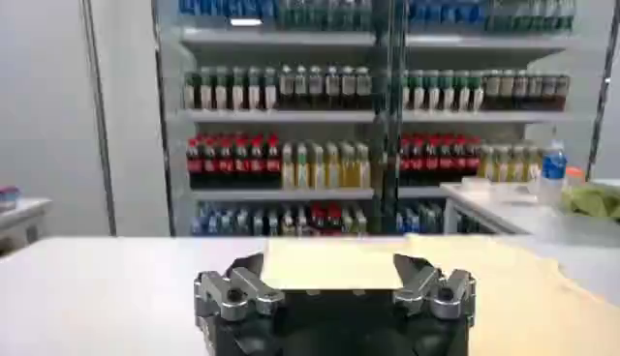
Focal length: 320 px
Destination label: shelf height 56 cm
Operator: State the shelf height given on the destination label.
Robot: 56 cm
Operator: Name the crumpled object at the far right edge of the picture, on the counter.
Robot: It is a crumpled green item that looks like a cloth.
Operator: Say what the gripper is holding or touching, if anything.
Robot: The gripper appears to be at the edge of a flat beige sheet, which shows between its fingers.
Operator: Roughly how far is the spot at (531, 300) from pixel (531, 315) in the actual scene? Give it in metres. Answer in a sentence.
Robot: That's roughly 0.05 m.
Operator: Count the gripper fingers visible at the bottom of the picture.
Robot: two
